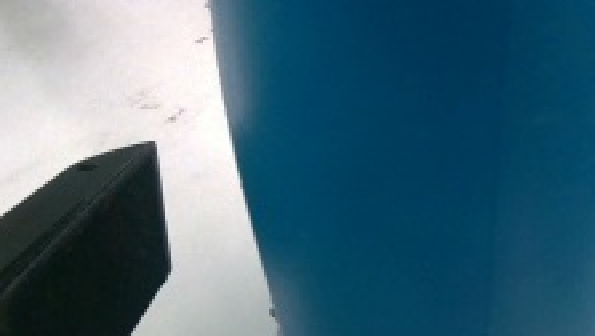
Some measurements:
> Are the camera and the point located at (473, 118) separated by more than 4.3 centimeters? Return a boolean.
False
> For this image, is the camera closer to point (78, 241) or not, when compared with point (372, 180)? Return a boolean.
False
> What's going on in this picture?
A large, smooth blue object fills the right side in front of a pale surface with a few faint marks, while a dark, angular gripper finger reaches in from the lower left.
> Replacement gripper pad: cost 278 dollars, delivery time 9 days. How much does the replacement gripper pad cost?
The replacement gripper pad costs 278 dollars.
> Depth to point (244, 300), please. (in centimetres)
15.2 centimeters
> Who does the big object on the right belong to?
The photo can't tell me that.
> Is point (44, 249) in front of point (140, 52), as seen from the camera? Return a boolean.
True
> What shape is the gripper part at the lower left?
Blocky and angular, with flat faces
